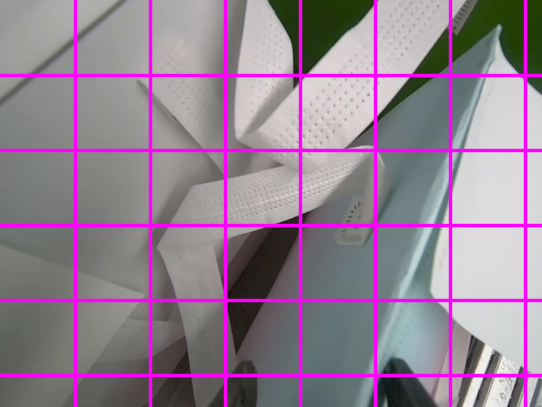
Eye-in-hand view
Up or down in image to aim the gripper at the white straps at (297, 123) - up
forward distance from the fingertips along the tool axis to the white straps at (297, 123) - 3.6 cm
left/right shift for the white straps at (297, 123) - left 0.6 cm
